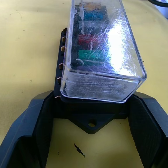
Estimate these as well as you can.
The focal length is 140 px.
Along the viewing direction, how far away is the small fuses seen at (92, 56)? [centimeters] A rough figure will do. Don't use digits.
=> Seven centimetres.
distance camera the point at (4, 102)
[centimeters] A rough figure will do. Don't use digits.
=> Nine centimetres.
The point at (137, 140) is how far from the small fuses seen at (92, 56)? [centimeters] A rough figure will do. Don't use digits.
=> Five centimetres.
